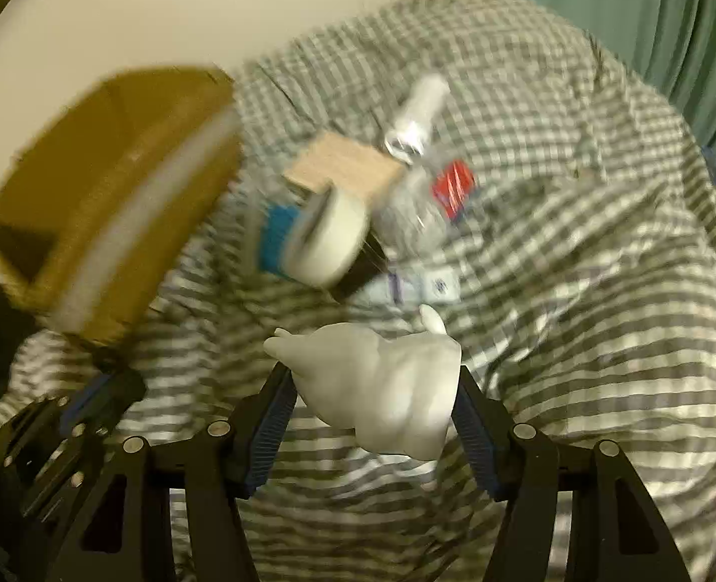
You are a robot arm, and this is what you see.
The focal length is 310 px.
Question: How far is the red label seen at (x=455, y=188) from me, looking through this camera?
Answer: 26.1 centimeters

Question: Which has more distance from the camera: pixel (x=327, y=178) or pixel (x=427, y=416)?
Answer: pixel (x=327, y=178)

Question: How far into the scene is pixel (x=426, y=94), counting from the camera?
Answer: 26.0 centimeters

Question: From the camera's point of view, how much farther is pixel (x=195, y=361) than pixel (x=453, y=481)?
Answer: 8.8 centimeters

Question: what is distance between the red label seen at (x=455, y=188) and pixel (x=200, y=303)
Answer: 27.2 centimeters

